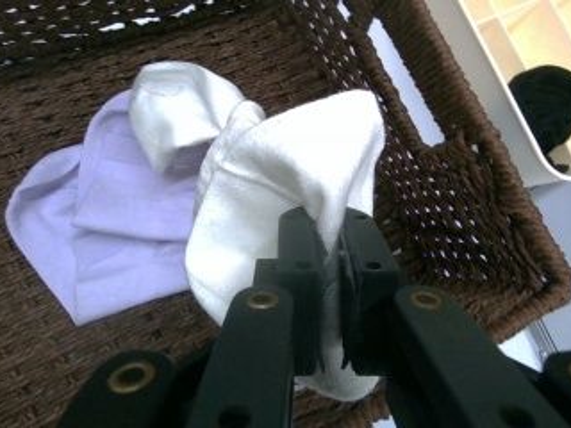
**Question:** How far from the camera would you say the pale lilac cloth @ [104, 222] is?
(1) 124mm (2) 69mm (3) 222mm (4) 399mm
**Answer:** 3

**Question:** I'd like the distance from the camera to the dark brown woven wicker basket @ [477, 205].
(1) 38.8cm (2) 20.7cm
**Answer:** 2

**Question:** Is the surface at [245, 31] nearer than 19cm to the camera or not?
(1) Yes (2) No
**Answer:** 2

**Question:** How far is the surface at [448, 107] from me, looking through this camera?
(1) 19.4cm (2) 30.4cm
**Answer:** 1

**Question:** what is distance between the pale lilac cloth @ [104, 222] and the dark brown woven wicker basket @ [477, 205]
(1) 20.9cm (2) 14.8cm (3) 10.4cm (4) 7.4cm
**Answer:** 1

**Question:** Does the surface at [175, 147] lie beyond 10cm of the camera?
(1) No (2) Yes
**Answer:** 2

